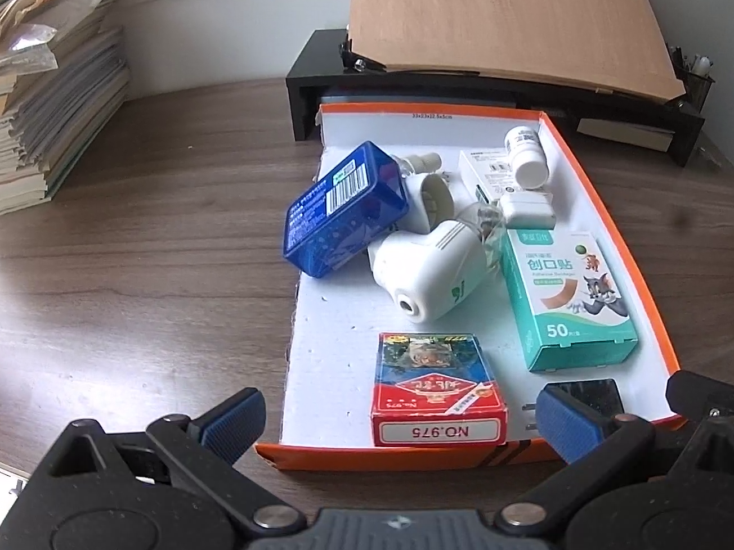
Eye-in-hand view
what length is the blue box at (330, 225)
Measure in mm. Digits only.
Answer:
96
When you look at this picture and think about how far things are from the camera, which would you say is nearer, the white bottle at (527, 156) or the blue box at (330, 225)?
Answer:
blue box
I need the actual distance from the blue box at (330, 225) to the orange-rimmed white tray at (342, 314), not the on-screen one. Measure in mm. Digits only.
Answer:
59
